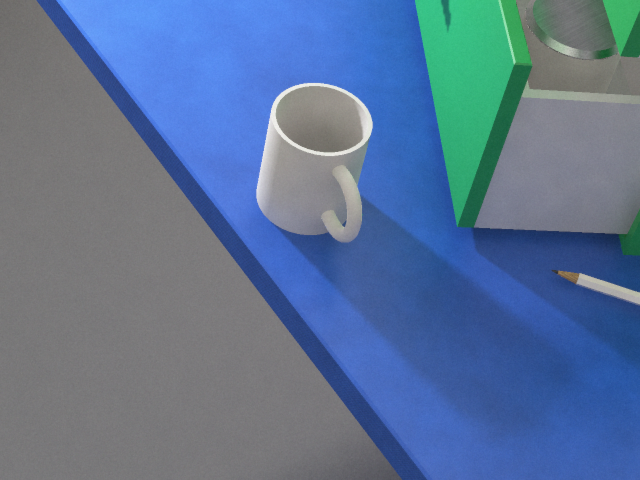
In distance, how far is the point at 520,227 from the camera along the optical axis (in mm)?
1015

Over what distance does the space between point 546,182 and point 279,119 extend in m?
0.19

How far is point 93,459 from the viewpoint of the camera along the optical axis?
166.0 cm

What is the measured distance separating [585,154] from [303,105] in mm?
194

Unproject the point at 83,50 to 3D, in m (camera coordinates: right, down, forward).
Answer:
(-0.182, -0.145, 1.100)

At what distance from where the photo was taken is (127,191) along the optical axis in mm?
1936

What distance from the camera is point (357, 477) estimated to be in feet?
5.58

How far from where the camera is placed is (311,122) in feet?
3.28

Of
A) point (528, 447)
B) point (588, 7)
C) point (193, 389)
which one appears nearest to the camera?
point (528, 447)

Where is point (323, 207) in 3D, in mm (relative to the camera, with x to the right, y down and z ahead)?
(2, -22, 972)

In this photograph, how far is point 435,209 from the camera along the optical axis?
1027 mm

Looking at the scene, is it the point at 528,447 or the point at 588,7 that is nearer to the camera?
the point at 528,447

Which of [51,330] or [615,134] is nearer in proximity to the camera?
[615,134]

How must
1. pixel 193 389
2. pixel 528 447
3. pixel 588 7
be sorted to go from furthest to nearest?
pixel 193 389 → pixel 588 7 → pixel 528 447

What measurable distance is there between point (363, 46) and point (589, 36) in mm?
207

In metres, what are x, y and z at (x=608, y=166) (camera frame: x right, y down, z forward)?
(0.196, -0.050, 0.973)

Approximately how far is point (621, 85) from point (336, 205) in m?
0.29

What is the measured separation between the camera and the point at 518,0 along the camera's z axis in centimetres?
118.1

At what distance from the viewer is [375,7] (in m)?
1.16

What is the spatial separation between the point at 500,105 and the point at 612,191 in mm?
127

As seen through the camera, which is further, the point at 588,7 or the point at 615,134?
the point at 588,7

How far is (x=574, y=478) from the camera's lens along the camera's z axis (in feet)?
2.94

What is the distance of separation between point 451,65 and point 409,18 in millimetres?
134
